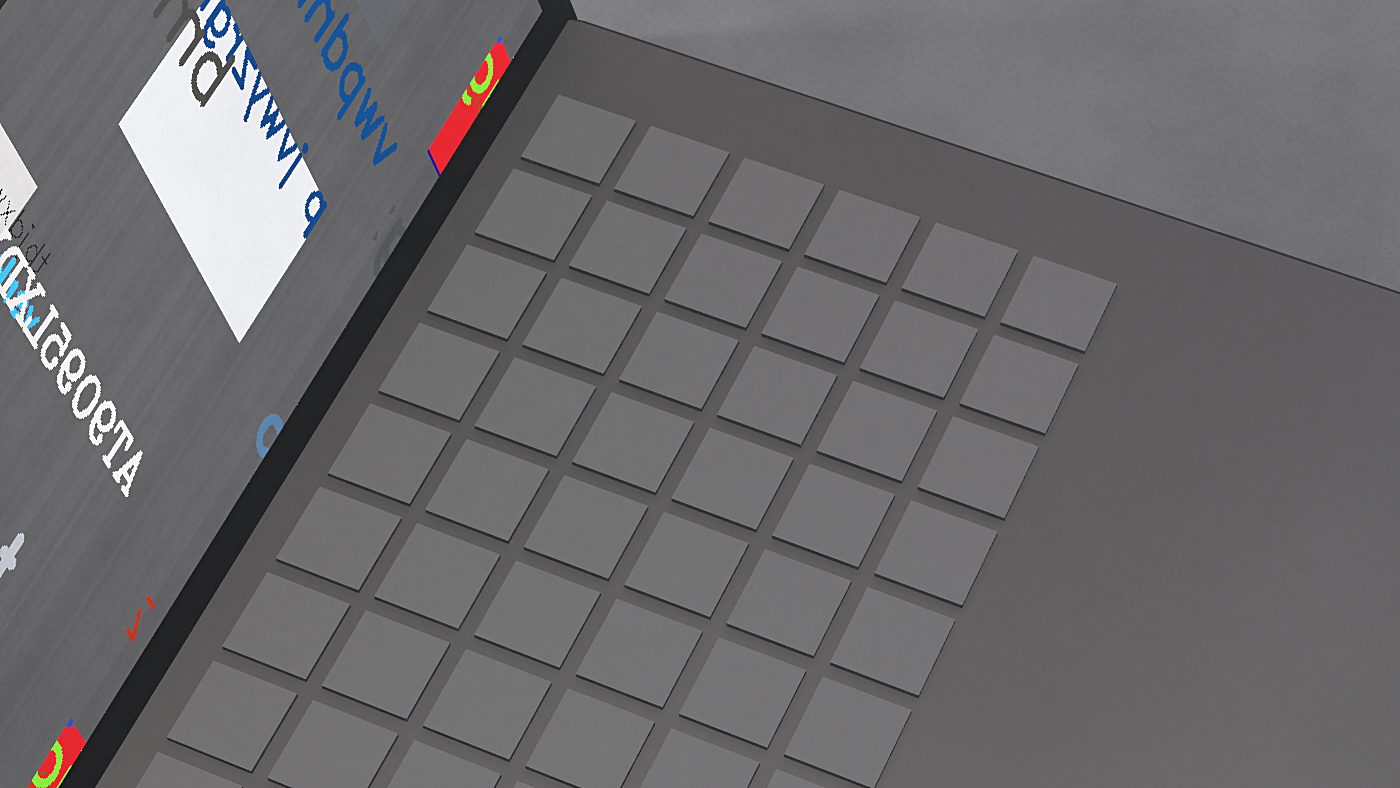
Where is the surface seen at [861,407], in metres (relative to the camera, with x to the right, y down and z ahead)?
(0.028, 0.002, 0.630)

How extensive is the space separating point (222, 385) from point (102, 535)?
0.037m

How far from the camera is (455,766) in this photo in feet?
1.944

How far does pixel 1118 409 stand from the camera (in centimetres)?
63.0

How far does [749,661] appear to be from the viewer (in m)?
0.602

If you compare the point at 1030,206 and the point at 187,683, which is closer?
the point at 187,683

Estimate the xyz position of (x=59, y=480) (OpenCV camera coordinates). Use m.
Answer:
(-0.101, 0.014, 0.570)

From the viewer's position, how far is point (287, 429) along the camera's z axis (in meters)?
0.625

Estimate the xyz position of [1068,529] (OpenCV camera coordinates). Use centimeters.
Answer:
(6.3, 2.3, 61.6)

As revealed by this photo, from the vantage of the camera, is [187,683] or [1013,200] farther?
[1013,200]

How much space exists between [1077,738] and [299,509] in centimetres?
14.0

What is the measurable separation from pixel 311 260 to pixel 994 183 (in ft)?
0.418

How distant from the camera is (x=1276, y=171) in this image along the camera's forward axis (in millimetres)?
673

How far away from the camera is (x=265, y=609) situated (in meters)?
0.611

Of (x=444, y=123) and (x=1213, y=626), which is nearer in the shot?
(x=1213, y=626)

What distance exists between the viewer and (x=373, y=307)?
2.107ft

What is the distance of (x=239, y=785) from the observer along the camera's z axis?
1.942 feet

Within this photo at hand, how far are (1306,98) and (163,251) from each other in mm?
227

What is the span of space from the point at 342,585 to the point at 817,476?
0.274 ft

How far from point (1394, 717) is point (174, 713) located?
0.663 feet

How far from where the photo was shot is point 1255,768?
23.18 inches
